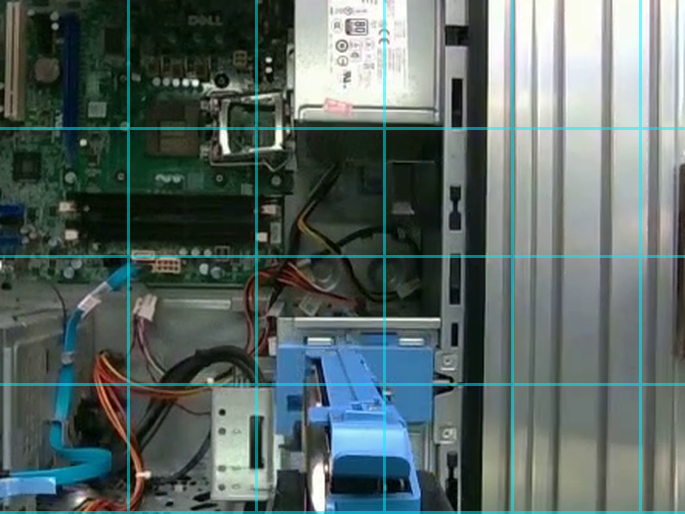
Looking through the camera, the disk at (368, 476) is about 0.136 m away.
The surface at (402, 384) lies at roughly 0.316 m from the camera.
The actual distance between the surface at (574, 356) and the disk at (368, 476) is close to 0.406 m.
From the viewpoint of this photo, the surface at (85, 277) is 0.456 m away.
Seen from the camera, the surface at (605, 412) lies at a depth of 0.500 m.
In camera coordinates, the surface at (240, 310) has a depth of 0.467 m.
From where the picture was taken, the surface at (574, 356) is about 0.498 m away.
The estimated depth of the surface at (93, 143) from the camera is 0.456 m.
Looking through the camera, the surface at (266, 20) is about 0.463 m away.
